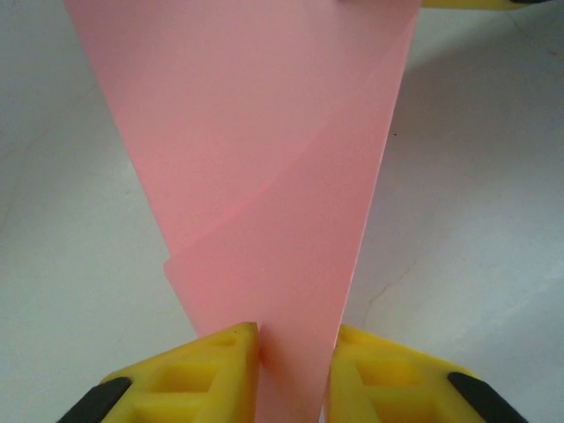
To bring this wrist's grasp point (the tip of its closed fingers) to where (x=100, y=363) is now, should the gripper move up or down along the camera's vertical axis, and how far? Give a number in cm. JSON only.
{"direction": "down", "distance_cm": 2.5}

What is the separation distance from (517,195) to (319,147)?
6.4 cm

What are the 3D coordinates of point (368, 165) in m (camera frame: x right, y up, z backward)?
(0.028, 0.015, -0.114)

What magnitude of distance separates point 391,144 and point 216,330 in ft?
0.289

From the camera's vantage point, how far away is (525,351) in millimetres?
106

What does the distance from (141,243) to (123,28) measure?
83 millimetres

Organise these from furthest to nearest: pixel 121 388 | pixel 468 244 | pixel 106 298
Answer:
pixel 106 298, pixel 468 244, pixel 121 388

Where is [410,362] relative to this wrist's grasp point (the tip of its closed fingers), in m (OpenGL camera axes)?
(0.024, 0.005, 0.025)

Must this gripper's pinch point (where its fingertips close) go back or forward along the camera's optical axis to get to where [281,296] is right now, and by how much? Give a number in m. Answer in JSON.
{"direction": "forward", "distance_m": 0.024}

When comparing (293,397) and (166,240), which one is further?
(166,240)

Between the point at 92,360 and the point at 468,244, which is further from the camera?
the point at 92,360

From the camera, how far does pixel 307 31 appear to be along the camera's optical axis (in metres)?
0.118

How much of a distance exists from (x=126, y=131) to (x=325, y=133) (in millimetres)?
76

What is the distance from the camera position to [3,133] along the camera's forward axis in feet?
0.476

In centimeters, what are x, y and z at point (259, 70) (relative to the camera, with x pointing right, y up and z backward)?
(-0.8, 4.9, -12.1)

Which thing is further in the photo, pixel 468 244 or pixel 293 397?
pixel 468 244

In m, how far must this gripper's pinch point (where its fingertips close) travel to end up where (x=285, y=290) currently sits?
0.025

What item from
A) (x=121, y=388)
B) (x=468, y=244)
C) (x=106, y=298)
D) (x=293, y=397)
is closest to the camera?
(x=121, y=388)

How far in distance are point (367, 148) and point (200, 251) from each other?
0.068 m

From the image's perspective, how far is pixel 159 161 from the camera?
0.422 ft

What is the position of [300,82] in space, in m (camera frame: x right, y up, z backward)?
(0.006, 0.044, -0.118)

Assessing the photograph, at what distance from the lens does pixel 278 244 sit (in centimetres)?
11.8

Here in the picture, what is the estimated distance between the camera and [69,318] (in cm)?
13.7

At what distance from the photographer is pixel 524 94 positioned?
108 millimetres

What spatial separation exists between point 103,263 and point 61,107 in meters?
0.066

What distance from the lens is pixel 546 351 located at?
0.345 ft

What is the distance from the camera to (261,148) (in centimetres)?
12.1
